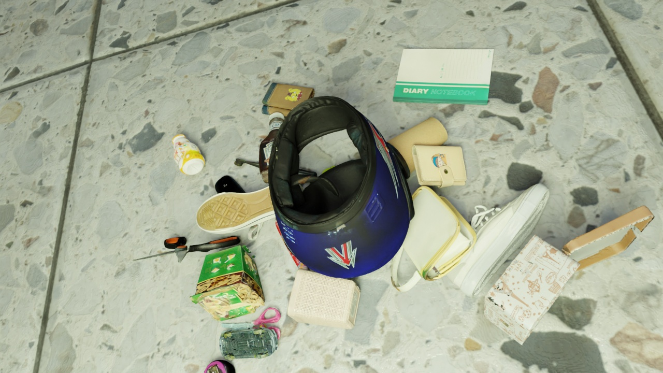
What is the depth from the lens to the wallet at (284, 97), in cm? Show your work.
Edges: (267, 91), (313, 96)
True size across the line of sight ≈ 11.5 cm
Size in pixels = sqrt((313 - 267)^2 + (96 - 91)^2) = 46 px
Focal length ≈ 480 px
Distance from the camera = focal length * true size / size in pixels = 480 * 11.5 / 46 = 120.0 cm
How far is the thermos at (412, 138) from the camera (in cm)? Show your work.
Edges: (401, 155), (442, 124)
True size across the line of sight ≈ 10.7 cm
Size in pixels = sqrt((442 - 401)^2 + (155 - 124)^2) = 51 px
Distance from the camera = focal length * true size / size in pixels = 480 * 10.7 / 51 = 100.7 cm
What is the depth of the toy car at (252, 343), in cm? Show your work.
Edges: (219, 345), (278, 341)
True size across the line of sight ≈ 11.3 cm
Size in pixels = sqrt((278 - 219)^2 + (345 - 341)^2) = 59 px
Distance from the camera = focal length * true size / size in pixels = 480 * 11.3 / 59 = 91.9 cm
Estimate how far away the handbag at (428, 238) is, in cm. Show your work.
Edges: (431, 188), (400, 291)
True size across the line of sight ≈ 19.8 cm
Size in pixels = sqrt((431 - 400)^2 + (291 - 188)^2) = 108 px
Distance from the camera = focal length * true size / size in pixels = 480 * 19.8 / 108 = 88.0 cm
